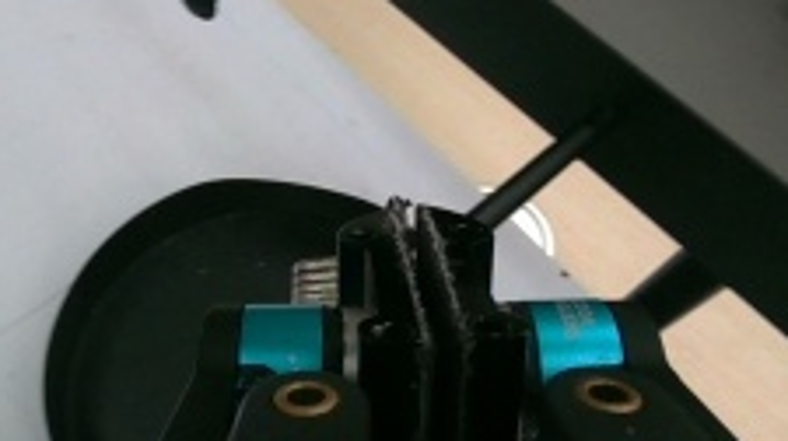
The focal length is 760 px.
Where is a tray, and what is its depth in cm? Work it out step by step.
Location: (113, 302)
Opposite edges: (52, 438), (275, 182)
Size in pixels = sqrt((275 - 52)^2 + (438 - 182)^2) = 340 px
True size: about 12.4 cm
Distance from the camera = focal length * true size / size in pixels = 760 * 12.4 / 340 = 27.7 cm
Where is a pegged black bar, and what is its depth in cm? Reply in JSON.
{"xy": [565, 54], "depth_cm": 12.7}
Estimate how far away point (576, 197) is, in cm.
35.7
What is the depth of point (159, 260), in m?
0.310
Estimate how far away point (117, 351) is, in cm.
28.8
